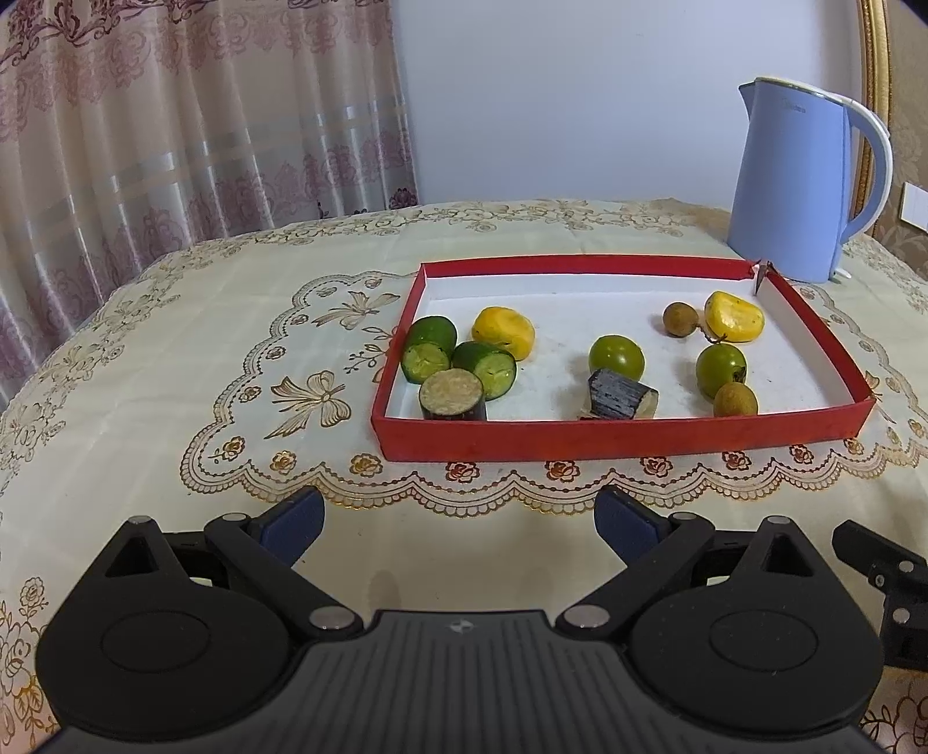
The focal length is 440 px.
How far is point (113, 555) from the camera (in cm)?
6.7
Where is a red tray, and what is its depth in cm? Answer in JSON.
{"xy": [614, 437], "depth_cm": 20.5}
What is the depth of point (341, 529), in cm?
20.1
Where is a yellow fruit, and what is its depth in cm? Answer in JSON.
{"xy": [503, 332], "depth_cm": 27.8}
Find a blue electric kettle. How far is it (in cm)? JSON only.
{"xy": [794, 186], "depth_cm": 32.8}
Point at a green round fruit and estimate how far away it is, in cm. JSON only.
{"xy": [616, 358], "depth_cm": 23.8}
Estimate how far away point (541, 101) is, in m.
0.98
